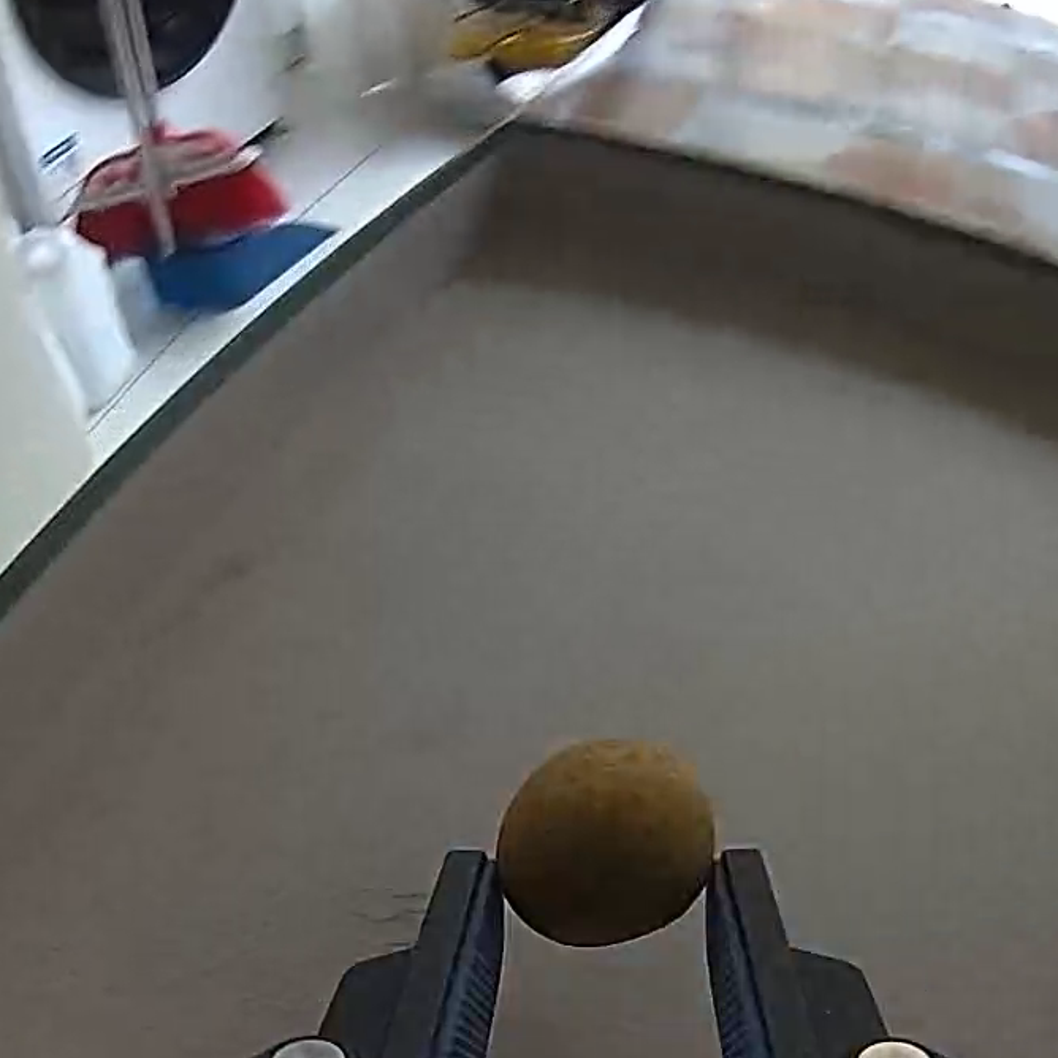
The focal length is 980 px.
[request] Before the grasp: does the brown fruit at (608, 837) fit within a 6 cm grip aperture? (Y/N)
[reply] Y
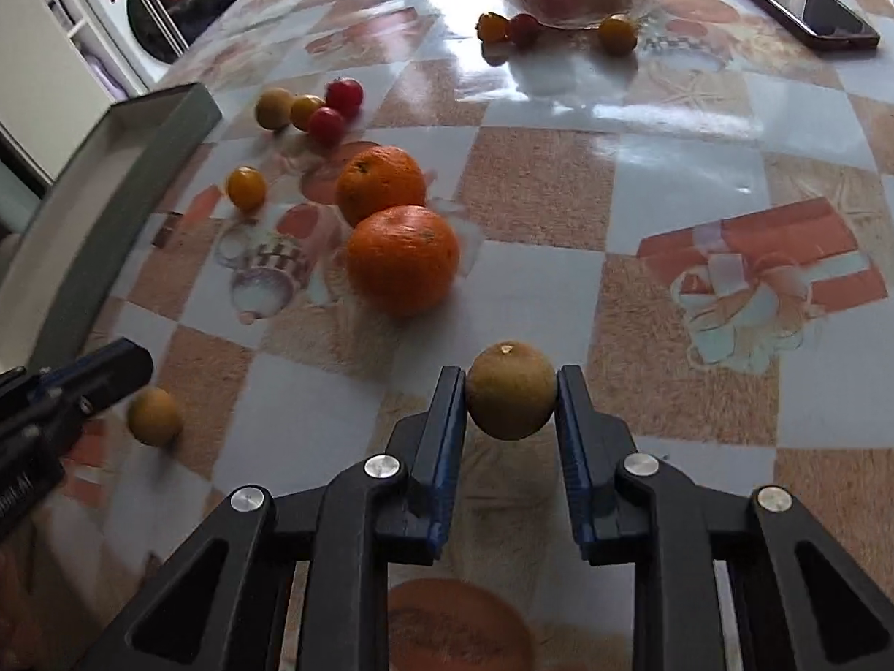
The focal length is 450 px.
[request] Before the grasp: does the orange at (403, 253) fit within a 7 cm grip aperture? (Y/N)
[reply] Y
